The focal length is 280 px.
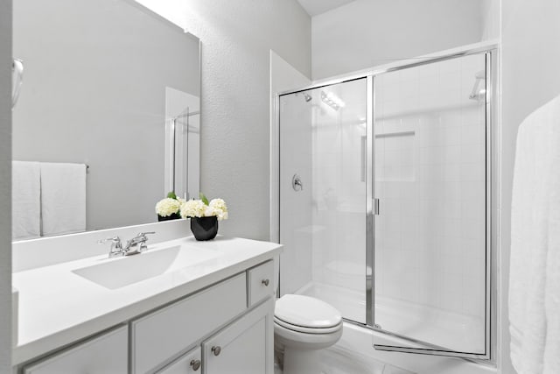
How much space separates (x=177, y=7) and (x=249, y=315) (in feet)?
4.84

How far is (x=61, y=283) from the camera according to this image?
2.51 feet

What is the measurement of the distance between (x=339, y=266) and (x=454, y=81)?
1.59 m

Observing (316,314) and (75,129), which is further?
(316,314)

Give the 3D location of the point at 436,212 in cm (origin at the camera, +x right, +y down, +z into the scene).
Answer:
(99, 16, 176)

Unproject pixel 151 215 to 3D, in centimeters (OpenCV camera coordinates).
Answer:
(-59, 13, 127)

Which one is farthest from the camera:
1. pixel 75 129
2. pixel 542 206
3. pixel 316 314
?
pixel 316 314

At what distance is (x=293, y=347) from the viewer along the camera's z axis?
149cm

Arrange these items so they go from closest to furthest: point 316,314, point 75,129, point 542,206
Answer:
1. point 542,206
2. point 75,129
3. point 316,314

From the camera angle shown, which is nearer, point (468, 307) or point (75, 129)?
point (75, 129)

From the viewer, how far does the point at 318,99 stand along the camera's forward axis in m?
2.25

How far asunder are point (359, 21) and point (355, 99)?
868 millimetres

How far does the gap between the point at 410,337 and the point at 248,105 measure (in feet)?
5.72

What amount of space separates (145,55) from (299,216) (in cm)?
156

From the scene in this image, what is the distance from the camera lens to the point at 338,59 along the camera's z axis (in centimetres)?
254

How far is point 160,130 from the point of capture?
4.28 ft

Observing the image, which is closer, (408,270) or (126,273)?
(126,273)

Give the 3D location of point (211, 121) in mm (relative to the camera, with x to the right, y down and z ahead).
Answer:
(-390, -373, 1573)

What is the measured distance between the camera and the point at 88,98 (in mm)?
1050

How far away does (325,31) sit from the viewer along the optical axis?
2.60 m

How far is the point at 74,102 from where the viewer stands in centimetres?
101

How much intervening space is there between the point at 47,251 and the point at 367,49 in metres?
2.54

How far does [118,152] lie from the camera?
115 centimetres
